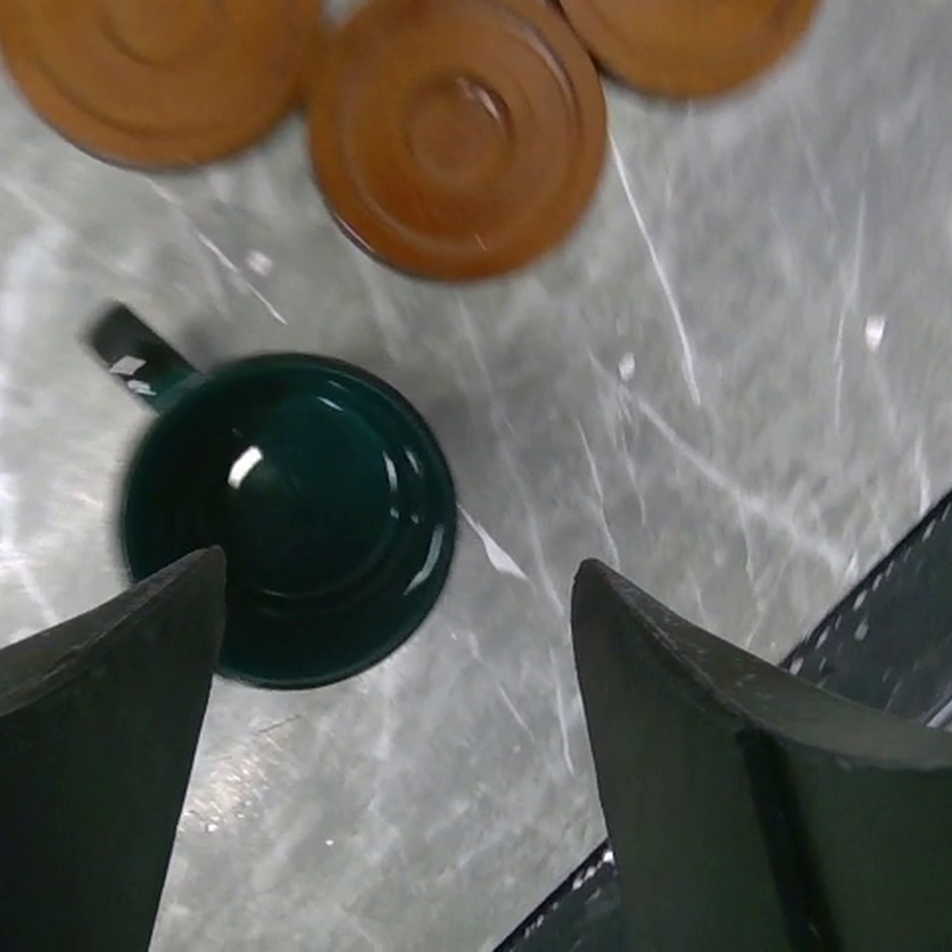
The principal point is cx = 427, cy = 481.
Estimate the dark green mug's position minus the fingertip point, component-wise along the camera axes x right, y up, z backward, in cm.
-4.2, 2.5, -12.7

